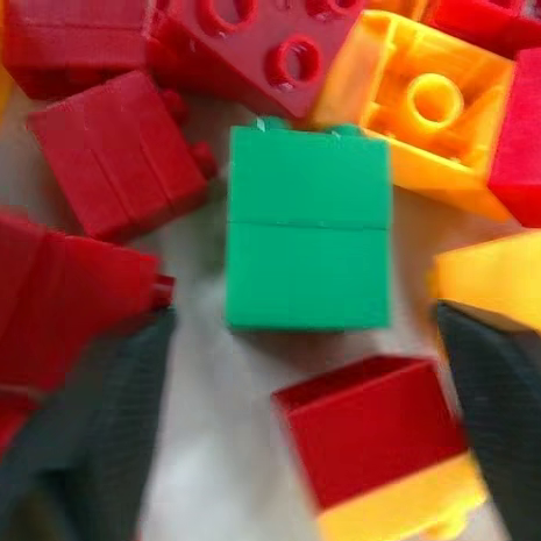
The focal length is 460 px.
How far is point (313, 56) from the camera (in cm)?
9.7
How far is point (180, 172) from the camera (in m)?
0.102
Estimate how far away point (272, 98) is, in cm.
9.7
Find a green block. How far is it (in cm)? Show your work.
Position in the image: (310, 194)
Endpoints: (307, 328), (311, 133)
Span in the image = √((311 - 307)² + (328 - 133)²) = 195 px
True span ≈ 4.0 cm
Depth = focal length · true span / span in the image = 460 · 4.0 / 195 = 9.4 cm
